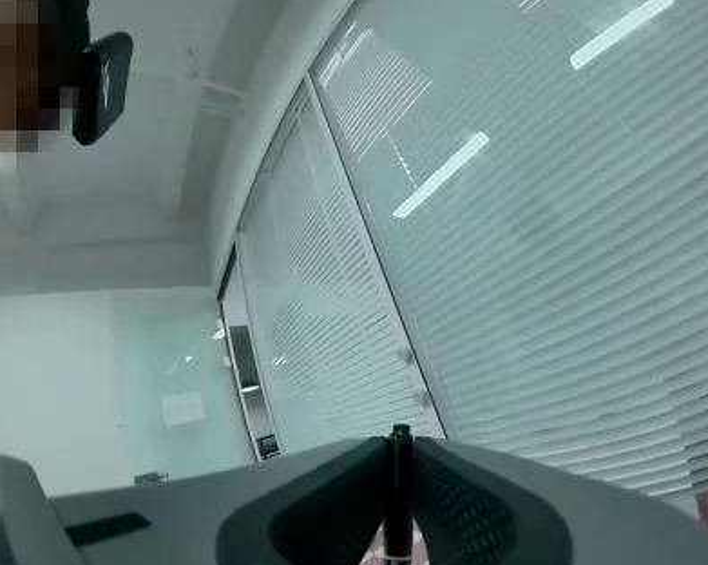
Find the depth of the surface at x=583, y=346.
(1) 15.3 cm
(2) 30.6 cm
(2) 30.6 cm
Find the depth of the surface at x=515, y=325.
(1) 39.8 cm
(2) 14.2 cm
(3) 23.8 cm
(4) 8.5 cm
(1) 39.8 cm
Find the depth of the surface at x=290, y=71.
(1) 183.5 cm
(2) 71.3 cm
(3) 114.4 cm
(3) 114.4 cm
Find the depth of the surface at x=279, y=174.
(1) 242.6 cm
(2) 172.5 cm
(3) 122.6 cm
(4) 341.2 cm
(3) 122.6 cm
Find the depth of the surface at x=258, y=114.
(1) 43.8 cm
(2) 147.6 cm
(3) 65.6 cm
(4) 98.4 cm
(2) 147.6 cm
Find the depth of the surface at x=258, y=330.
(1) 85.9 cm
(2) 242.1 cm
(3) 144.2 cm
(4) 51.1 cm
(3) 144.2 cm
